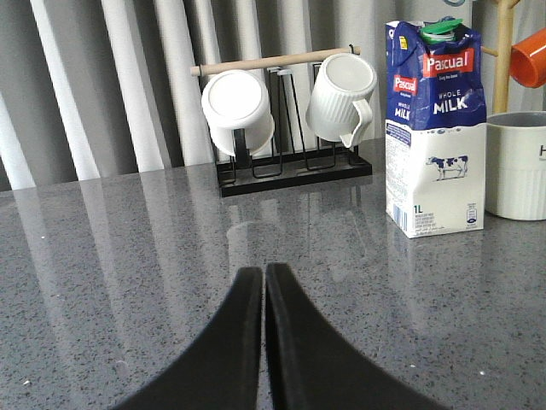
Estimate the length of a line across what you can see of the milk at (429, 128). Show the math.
Real size ≈ 9.4 cm
Opposite edges: (386, 128), (485, 128)
Size in pixels = 485 - 386 = 99 px
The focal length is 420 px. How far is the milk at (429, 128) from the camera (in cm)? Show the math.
Depth = focal length * real size / size in pixels = 420 * 9.4 / 99 = 39.9 cm
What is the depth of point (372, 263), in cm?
38.8
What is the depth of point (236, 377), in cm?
6.6
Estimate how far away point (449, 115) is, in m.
0.366
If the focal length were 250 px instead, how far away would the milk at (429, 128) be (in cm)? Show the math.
Depth = focal length * real size / size in pixels = 250 * 9.4 / 99 = 23.7 cm
